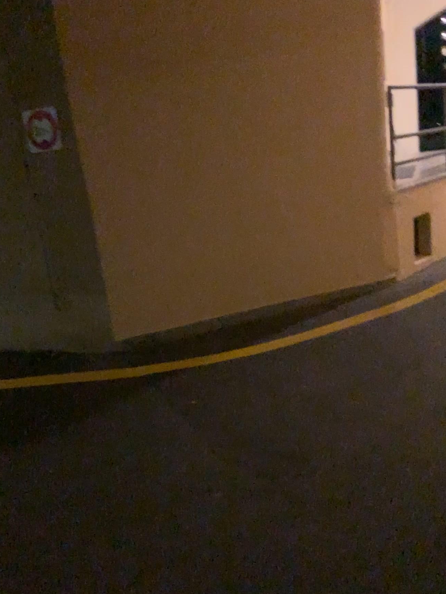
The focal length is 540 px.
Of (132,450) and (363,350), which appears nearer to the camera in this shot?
(132,450)

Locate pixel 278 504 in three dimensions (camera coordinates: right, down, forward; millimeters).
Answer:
(232, 869, 2299)

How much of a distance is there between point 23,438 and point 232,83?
3.00 meters

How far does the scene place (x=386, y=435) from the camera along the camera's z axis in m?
2.68

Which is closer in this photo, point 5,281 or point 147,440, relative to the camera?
point 147,440

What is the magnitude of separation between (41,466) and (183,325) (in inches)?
73.9

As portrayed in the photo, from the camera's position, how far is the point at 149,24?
3895 mm

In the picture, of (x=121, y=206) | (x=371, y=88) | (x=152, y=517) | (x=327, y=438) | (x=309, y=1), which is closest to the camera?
(x=152, y=517)

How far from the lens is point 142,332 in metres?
4.37

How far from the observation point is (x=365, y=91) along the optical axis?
4.85 m

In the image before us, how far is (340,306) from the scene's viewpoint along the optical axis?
15.2ft

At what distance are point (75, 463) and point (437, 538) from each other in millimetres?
1744

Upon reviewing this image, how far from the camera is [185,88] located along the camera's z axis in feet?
13.5

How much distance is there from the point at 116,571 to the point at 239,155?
325cm

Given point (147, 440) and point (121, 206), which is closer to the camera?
point (147, 440)

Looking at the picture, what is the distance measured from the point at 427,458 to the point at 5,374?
121 inches

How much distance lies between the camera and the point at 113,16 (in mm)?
3779

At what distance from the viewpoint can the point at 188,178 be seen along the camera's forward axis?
4271 mm

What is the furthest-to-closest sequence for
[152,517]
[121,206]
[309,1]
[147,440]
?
[309,1]
[121,206]
[147,440]
[152,517]

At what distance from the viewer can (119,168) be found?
402cm

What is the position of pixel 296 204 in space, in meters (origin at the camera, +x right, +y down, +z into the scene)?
(0.64, -0.81, 4.73)

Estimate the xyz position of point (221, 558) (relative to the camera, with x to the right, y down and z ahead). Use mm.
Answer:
(-4, 977, 2057)

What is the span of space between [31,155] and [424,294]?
3316 mm
